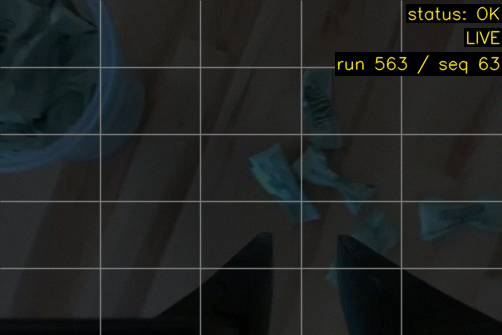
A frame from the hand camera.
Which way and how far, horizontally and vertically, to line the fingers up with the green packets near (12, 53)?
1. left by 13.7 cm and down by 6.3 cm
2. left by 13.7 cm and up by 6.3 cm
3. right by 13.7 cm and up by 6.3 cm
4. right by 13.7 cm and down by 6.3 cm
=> 2.
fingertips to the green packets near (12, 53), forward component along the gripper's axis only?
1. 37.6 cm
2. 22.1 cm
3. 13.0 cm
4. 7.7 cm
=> 4.
